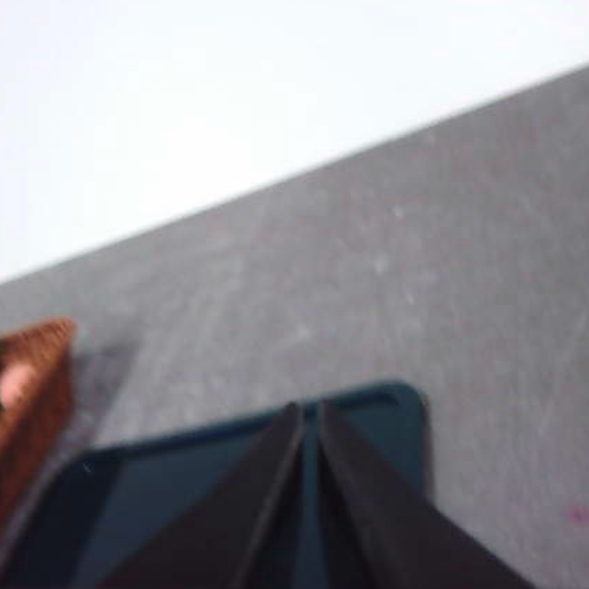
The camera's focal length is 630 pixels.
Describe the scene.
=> A blurry view shows a dark, rounded-corner tray on a grey surface, with two dark gripper fingers in front of it. Part of an orange-brown container with something pinkish in it is at the left edge. The area beyond the grey surface is bright white.
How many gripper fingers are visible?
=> Two
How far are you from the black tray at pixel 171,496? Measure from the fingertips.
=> approx. 28.4 centimetres
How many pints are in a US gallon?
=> 8 pints
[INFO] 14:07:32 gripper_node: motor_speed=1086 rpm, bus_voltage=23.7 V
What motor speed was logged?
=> The logged motor speed was 1086 rpm.
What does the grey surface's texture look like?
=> It looks mottled, with faint lighter specks and smudges.
